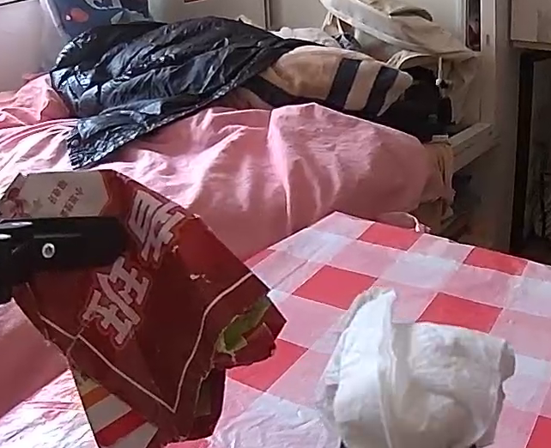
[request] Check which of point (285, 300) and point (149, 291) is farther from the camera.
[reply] point (285, 300)
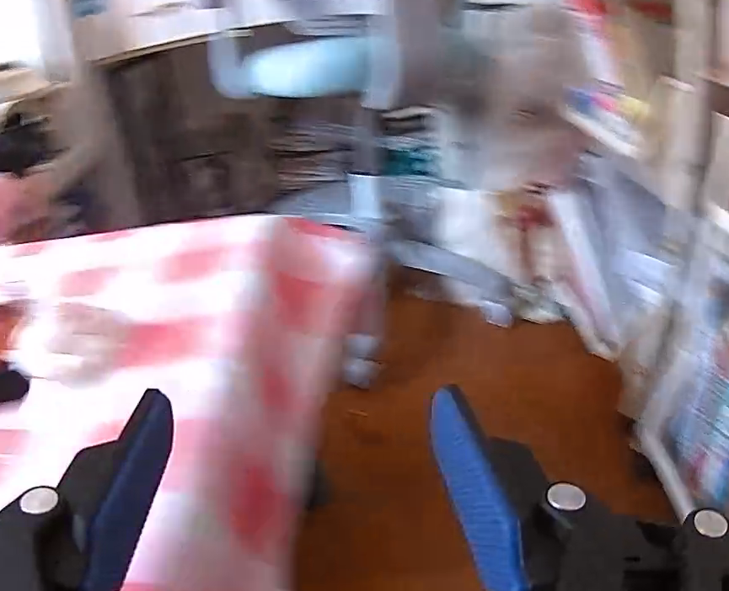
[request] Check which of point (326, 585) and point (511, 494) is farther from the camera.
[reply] point (326, 585)
